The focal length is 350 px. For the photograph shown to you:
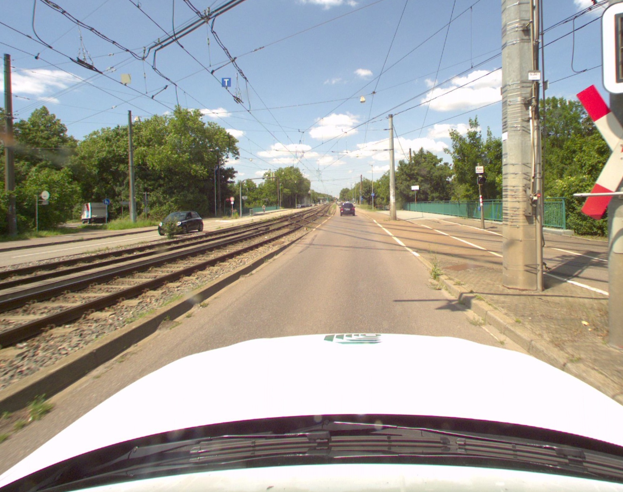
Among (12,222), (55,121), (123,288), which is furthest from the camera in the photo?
(55,121)

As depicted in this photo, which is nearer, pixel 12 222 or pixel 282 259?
pixel 282 259

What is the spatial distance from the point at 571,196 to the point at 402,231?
7.49m

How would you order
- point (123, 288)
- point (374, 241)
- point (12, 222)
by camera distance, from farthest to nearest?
1. point (12, 222)
2. point (374, 241)
3. point (123, 288)

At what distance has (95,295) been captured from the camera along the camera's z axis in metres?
6.90

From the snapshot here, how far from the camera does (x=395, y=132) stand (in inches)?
1230

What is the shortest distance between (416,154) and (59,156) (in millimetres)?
44298

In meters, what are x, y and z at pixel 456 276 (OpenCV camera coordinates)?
(2.75, 0.55, 6.44)

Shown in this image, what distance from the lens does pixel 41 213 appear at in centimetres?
2790

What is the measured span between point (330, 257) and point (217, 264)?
3086 mm

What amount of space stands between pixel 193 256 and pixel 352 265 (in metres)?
5.98

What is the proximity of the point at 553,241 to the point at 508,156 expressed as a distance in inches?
319

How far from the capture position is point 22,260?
43.7 ft

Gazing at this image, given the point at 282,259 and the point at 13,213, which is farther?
the point at 13,213

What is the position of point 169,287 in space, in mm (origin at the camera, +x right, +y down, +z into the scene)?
(-2659, 739, 7197)

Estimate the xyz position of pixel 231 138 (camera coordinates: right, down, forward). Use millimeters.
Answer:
(-13652, -18465, 60927)

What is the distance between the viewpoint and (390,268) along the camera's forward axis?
799 cm

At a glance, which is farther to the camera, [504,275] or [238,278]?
[238,278]

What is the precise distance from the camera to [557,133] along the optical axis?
42.5 m

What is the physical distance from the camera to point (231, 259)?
35.3 ft

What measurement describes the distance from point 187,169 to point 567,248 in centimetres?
5411

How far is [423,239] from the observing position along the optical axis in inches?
544

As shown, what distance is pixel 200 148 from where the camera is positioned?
56.0m
